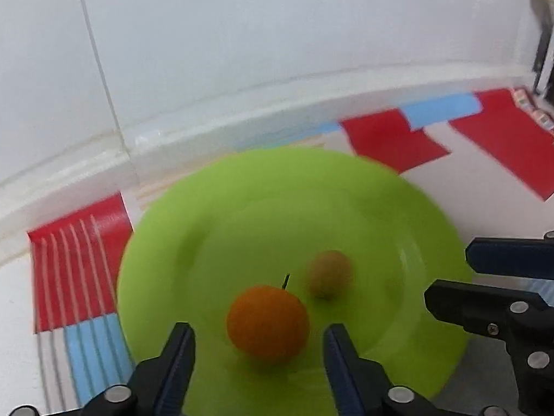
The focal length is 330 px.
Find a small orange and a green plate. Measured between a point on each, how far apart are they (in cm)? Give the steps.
Small orange: pixel (267, 320), depth ≈ 14.4 cm
Green plate: pixel (246, 222), depth ≈ 23.0 cm
Difference across the image ≈ 5.1 cm
Depth difference = 23.0 - 14.4 = 8.6 cm
Total distance = √(difference across the image² + depth difference²) = √(5.1² + 8.6²) = 10.0 cm
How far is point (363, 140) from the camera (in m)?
0.290
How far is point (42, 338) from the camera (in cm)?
17.1
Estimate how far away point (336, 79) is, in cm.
28.2
